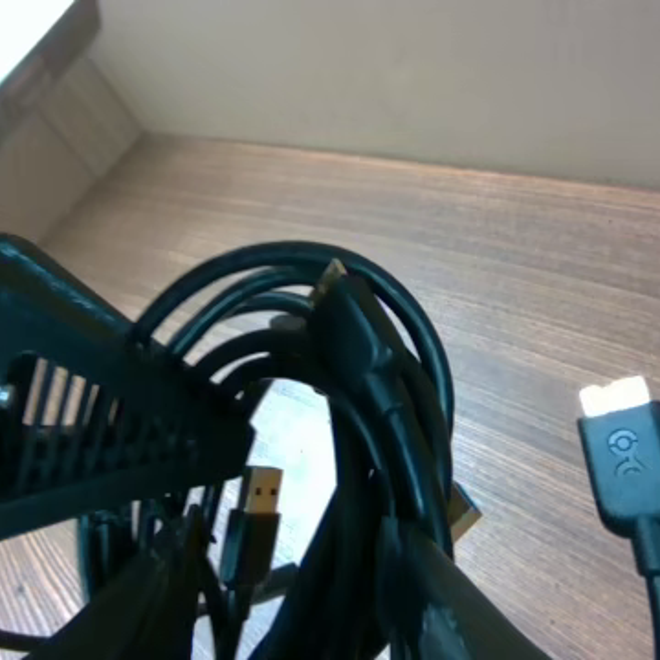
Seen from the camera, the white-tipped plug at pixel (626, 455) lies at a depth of 10.2 cm.
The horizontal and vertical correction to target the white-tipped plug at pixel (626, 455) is 5.7 cm right and 0.9 cm up.
